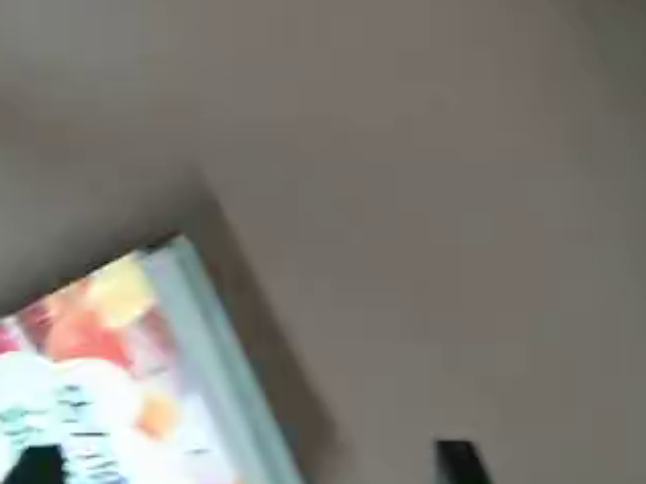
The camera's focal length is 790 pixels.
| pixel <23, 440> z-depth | 16.0 inches |
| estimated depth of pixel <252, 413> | 17.2 inches |
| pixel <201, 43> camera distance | 17.6 inches |
